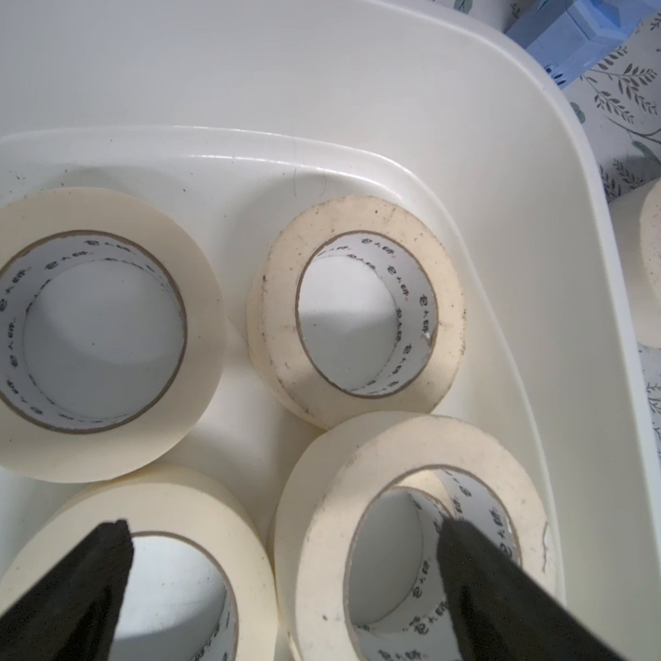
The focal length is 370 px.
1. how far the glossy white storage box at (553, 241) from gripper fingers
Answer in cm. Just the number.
18.3
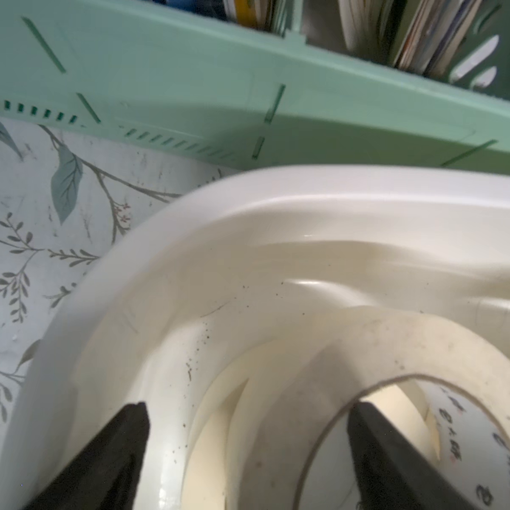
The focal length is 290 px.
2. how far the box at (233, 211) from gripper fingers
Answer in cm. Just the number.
6.4
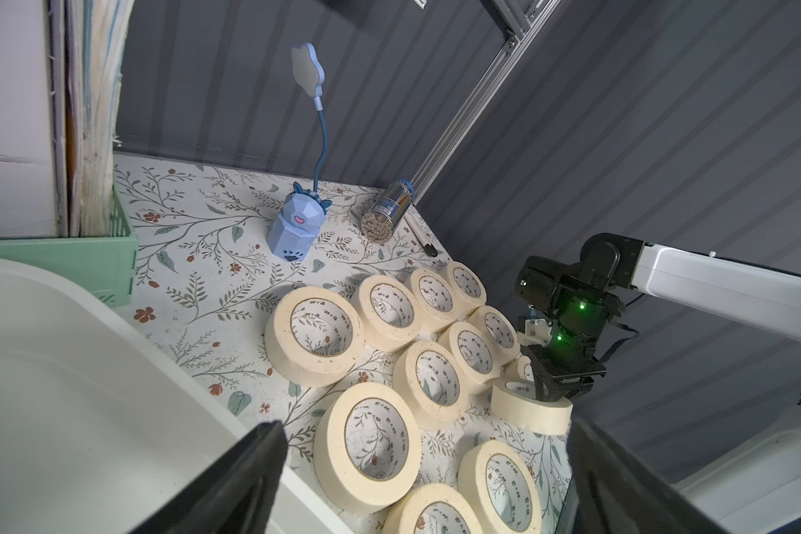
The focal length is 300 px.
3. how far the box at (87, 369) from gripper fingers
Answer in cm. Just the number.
28.7
